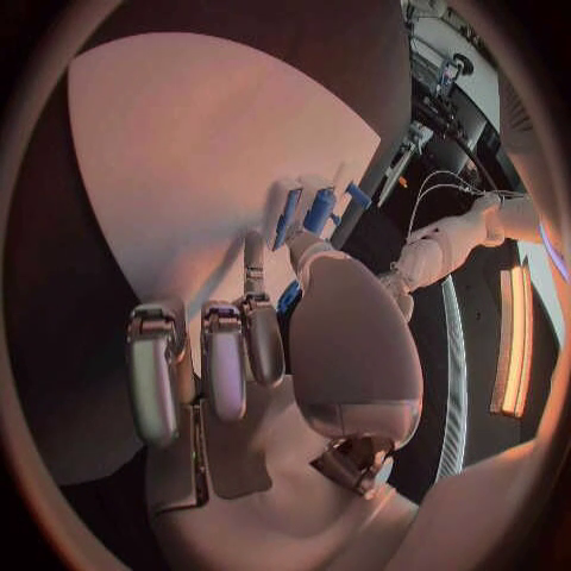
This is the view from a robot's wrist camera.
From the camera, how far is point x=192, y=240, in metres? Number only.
0.089

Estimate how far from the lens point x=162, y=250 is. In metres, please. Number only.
0.074

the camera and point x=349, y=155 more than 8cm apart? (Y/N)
Y

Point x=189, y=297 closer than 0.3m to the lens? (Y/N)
Y

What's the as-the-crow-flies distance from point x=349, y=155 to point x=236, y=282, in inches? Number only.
7.7

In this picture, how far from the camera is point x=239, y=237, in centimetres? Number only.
12.5

